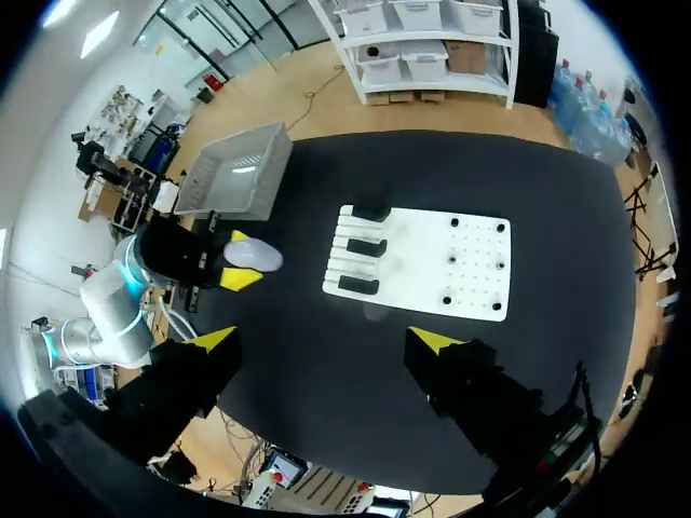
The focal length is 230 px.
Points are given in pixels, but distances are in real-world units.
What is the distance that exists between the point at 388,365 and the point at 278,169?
0.447 metres

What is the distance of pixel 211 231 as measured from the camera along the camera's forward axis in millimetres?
265

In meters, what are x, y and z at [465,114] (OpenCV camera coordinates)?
(0.905, -0.926, 1.140)

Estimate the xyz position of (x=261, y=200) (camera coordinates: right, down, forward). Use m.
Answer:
(-0.143, -0.106, 0.446)

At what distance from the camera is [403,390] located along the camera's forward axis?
0.284m

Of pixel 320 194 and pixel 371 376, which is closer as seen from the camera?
pixel 371 376

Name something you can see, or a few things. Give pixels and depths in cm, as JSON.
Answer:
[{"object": "basket", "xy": [232, 173], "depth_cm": 59.1}, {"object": "stands", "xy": [365, 247], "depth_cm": 34.6}, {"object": "held case", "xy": [255, 254], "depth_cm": 20.3}, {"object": "board", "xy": [431, 270], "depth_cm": 31.5}]

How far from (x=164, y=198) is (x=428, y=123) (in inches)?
110.89

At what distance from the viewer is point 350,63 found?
1134 mm

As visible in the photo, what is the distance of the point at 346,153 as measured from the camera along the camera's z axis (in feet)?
1.472

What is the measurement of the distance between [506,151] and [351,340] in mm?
449

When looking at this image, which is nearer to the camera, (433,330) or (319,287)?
(433,330)

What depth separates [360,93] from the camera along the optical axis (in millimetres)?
1400

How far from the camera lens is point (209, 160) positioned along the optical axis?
61.1cm

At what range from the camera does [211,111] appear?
2.684 m

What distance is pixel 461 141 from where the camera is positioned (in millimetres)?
352

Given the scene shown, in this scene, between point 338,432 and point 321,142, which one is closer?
point 338,432

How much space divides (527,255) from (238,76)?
14.627ft
